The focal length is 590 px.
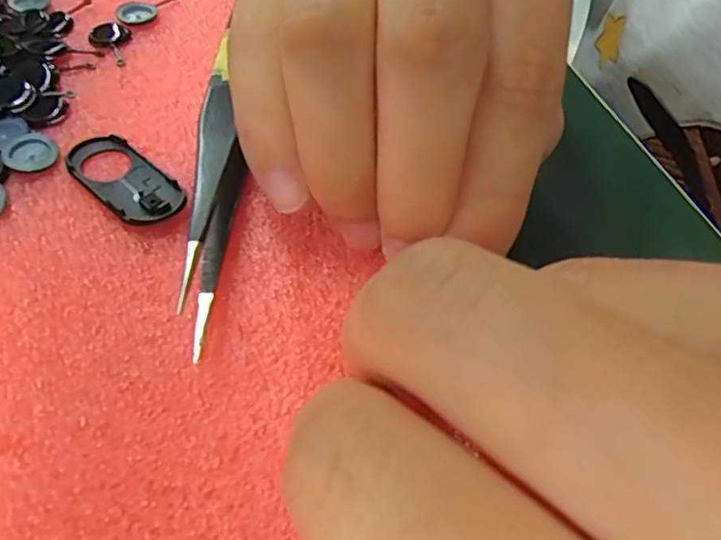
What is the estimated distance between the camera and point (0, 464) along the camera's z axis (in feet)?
0.294

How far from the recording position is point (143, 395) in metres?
0.097

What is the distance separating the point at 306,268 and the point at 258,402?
0.093ft

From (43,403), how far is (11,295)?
2.4cm

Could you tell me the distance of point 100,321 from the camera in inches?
4.15

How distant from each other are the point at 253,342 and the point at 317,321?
0.012 m

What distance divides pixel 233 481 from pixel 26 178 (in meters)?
0.081

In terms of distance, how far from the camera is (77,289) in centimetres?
10.9

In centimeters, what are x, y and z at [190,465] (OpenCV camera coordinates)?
(-2.6, 3.0, 9.1)

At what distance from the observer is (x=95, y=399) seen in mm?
97

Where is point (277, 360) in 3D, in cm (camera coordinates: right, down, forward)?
(-1.4, 1.6, 10.2)

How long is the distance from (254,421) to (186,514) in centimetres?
1.6

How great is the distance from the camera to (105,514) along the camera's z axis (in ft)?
0.282

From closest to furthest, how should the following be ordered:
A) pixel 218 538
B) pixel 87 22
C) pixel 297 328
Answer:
pixel 218 538 → pixel 297 328 → pixel 87 22

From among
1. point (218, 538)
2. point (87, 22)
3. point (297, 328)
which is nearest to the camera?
point (218, 538)

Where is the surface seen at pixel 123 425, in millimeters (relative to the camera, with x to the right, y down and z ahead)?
(-37, 24, 94)

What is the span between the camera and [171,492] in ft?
0.290

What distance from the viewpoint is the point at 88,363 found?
10.0cm

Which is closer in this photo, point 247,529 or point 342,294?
point 247,529

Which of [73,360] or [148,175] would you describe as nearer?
[73,360]

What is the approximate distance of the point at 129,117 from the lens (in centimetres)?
14.0

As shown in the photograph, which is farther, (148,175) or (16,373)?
(148,175)

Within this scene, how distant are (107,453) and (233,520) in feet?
0.074
